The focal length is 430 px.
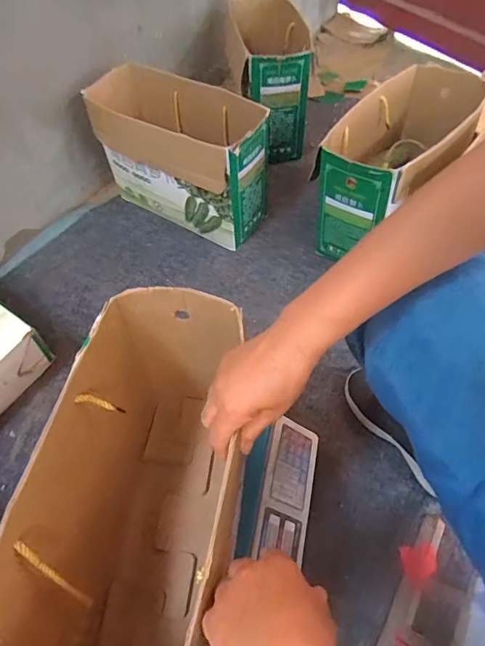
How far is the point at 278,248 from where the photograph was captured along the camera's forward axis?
98.7 cm

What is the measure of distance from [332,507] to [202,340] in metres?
0.350

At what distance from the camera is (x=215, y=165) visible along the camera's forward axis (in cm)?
79.7

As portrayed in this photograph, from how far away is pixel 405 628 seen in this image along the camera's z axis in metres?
0.581

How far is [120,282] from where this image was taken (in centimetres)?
93.1

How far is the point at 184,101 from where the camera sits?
92.2 cm

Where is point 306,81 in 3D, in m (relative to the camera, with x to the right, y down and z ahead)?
(0.146, -0.556, 1.000)

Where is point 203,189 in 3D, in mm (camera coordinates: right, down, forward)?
(-77, -265, 859)

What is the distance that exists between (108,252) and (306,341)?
751 mm

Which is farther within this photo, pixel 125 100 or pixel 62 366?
pixel 125 100

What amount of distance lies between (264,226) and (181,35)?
2.286ft

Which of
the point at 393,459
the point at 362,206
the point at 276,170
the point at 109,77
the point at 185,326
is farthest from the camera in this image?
the point at 276,170

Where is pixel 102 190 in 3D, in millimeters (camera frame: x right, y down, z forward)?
(-347, -329, 1078)

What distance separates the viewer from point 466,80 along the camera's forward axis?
2.723 ft

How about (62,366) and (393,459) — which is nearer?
(393,459)

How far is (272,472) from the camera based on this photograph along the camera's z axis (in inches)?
24.85

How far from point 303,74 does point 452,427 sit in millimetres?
894

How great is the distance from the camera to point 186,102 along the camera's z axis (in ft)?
3.021

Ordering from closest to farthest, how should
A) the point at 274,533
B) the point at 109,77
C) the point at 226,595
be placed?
the point at 226,595
the point at 274,533
the point at 109,77

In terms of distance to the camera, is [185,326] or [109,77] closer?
[185,326]

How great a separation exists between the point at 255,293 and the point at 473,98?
567 mm

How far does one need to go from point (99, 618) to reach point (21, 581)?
175mm

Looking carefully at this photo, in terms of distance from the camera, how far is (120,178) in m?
1.033
